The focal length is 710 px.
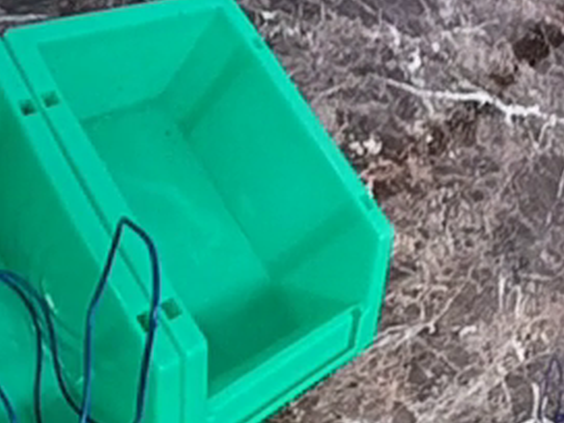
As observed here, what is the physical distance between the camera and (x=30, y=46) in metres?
0.25

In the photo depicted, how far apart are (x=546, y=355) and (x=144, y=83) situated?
12.42 inches

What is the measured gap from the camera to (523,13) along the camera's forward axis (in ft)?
2.19

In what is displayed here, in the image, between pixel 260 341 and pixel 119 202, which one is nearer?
pixel 119 202

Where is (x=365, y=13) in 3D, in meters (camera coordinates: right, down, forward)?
(0.066, -0.146, 0.522)

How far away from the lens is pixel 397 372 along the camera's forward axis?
0.38m

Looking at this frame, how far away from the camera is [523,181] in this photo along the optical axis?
529 mm

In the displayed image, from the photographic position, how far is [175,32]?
12.53 inches

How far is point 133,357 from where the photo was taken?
0.24m

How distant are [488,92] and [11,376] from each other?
43.2 cm

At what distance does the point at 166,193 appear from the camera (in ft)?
1.16

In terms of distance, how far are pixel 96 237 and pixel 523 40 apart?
0.53 meters

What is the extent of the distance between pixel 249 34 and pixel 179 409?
17.3 centimetres

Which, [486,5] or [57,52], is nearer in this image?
[57,52]

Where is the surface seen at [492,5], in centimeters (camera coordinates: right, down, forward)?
(20.6, -18.7, 64.2)

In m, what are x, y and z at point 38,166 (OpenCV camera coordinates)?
(-0.085, -0.015, 0.239)

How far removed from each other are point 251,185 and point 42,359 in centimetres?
13.2

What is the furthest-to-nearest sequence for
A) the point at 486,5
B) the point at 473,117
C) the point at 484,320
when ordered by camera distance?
the point at 486,5, the point at 473,117, the point at 484,320

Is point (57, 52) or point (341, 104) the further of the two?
point (341, 104)

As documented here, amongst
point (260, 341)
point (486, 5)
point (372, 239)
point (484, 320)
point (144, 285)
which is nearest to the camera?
point (144, 285)

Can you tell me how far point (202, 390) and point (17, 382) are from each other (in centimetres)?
8.2

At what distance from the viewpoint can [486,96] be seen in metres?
0.56

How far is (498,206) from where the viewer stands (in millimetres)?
497
